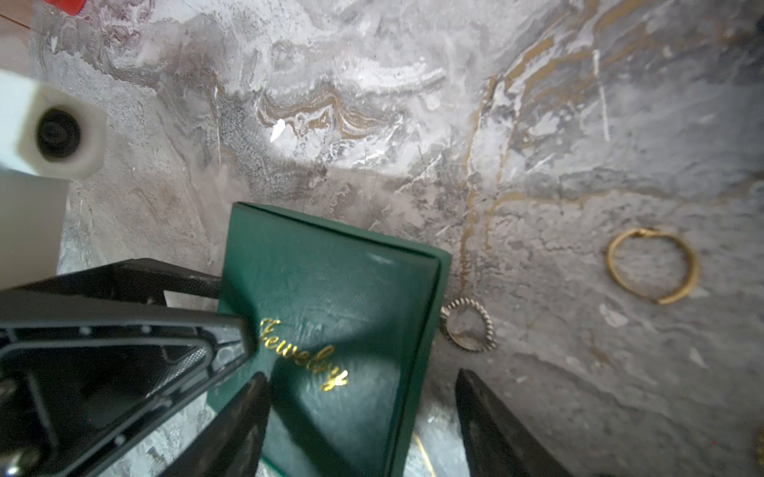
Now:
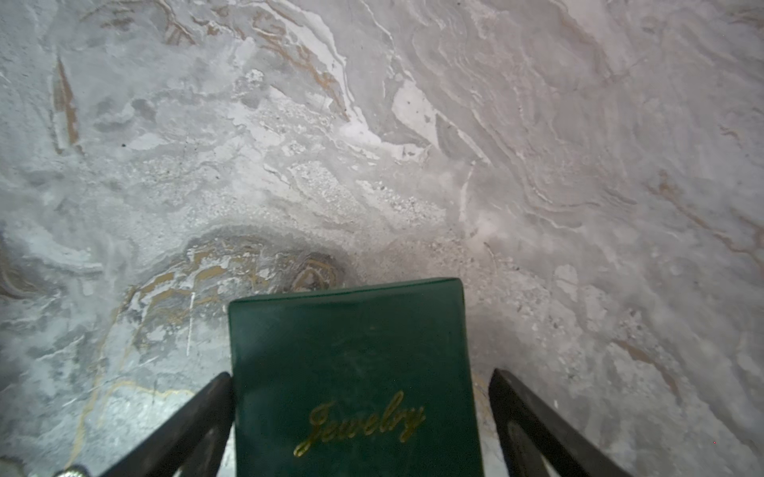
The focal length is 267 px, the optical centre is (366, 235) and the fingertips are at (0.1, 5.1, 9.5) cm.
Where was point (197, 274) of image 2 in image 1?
[596, 22]
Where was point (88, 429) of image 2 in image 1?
[473, 257]
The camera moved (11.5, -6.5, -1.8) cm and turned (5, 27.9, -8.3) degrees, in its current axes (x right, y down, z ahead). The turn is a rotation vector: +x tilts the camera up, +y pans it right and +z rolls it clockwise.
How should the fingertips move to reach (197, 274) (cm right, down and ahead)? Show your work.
In image 1: (596, 22)
Lens distortion: small
With the camera's turn undone = (596, 22) rotated by (-5, -27.9, 8.3) degrees = (439, 118)
Shift in x = 439 − 197 = 242 px
Pixels from centre = 439 − 366 = 73 px
Depth = (focal length × move right − pixels from centre × move ahead) / shift = (267 × 11.5 − 73 × (-1.8)) / 242 = (3070.5 − (-131.4)) / 242 = 3201.9 / 242 = 13.2 cm
Right of the camera = (x − centre x) × depth / focal length = (197 − 366) × 13.2 / 267 = -8.4 cm
Down from the camera = (y − centre y) × depth / focal length = (274 − 235) × 13.2 / 267 = 1.9 cm
From the fingertips = (right, down, depth) − fingertips = (-8.4, 1.9, 13.2) − (0.1, 5.1, 9.5) = (-8.5, -3.2, 3.7) cm
Between the fingers? no
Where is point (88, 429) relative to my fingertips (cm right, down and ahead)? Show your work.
In image 1: (473, 257)
Lens distortion: small
With the camera's turn undone = (473, 257) rotated by (-5, -27.9, 8.3) degrees = (333, 284)
Shift in x = 333 − 88 = 245 px
Pixels from centre = 333 − 366 = -33 px
Depth = (focal length × move right − pixels from centre × move ahead) / shift = (267 × 11.5 − (-33) × (-1.8)) / 245 = (3070.5 − 59.4) / 245 = 3011.1 / 245 = 12.3 cm
Right of the camera ≈ -12.9 cm
Down from the camera ≈ 8.4 cm
From the fingertips = (right, down, depth) − fingertips = (-12.9, 8.4, 12.3) − (0.1, 5.1, 9.5) = (-13.0, 3.3, 2.8) cm
Between the fingers? no
